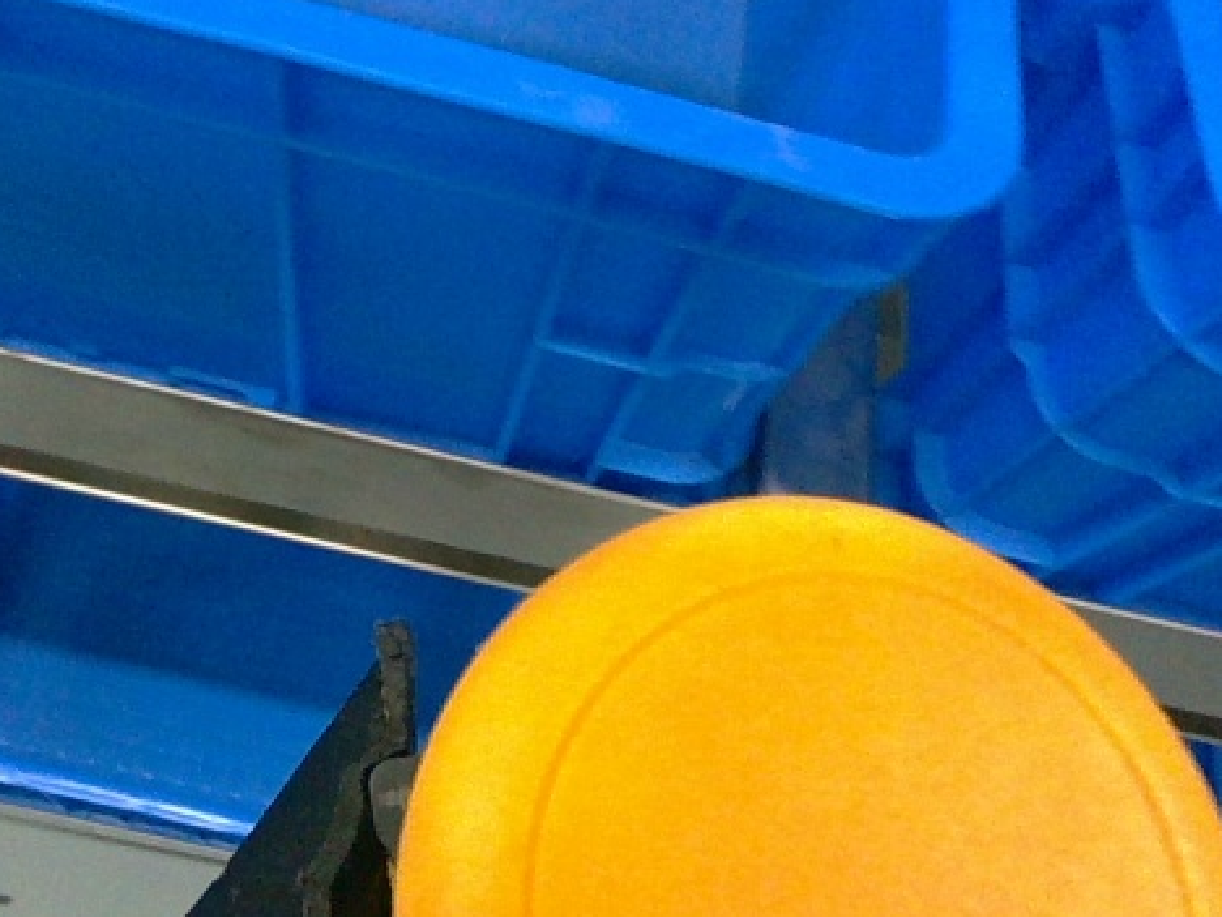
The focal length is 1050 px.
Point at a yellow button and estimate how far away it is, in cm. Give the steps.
Location: (818, 792)
Opposite edges: (416, 781), (1205, 781)
Size in pixels = 1205 - 416 = 789 px
True size ~ 5.1 cm
Depth = focal length * true size / size in pixels = 1050 * 5.1 / 789 = 6.8 cm
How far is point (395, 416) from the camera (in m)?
0.304
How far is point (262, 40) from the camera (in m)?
0.182
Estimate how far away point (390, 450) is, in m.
0.307
